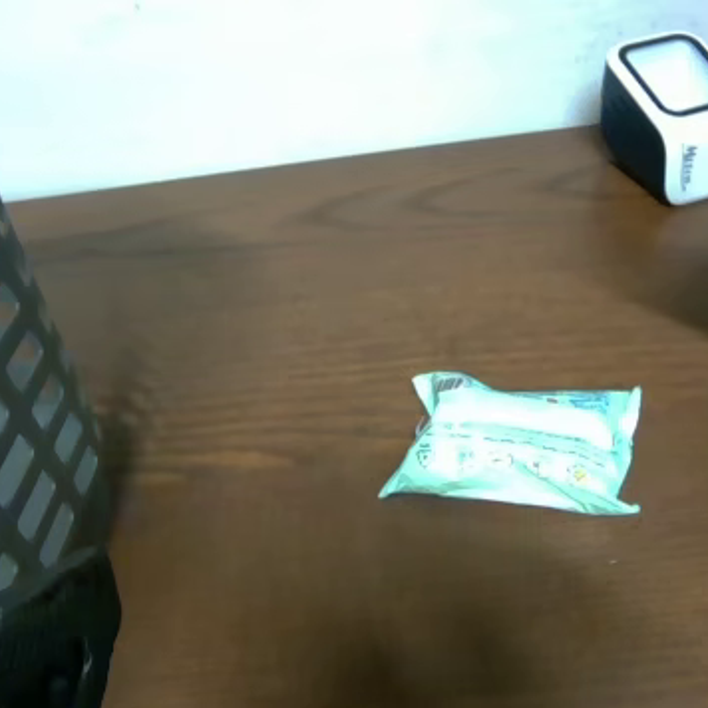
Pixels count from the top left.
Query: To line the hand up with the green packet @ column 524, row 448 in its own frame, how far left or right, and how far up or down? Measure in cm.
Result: 5.0cm to the right and 10.8cm down
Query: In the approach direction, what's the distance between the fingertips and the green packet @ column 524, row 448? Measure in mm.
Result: 196mm
